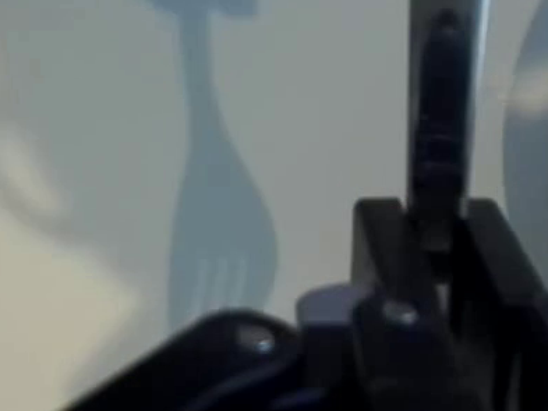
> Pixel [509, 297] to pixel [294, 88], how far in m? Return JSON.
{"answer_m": 0.143}
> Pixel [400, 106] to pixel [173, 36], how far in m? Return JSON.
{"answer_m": 0.063}
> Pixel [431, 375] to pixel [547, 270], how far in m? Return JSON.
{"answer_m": 0.182}
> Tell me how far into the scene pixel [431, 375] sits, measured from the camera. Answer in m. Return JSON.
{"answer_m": 0.109}
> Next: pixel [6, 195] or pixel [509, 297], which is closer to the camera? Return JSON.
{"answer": "pixel [509, 297]"}
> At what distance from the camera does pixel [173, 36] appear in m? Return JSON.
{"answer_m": 0.268}
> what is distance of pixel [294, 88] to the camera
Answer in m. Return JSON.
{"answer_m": 0.271}
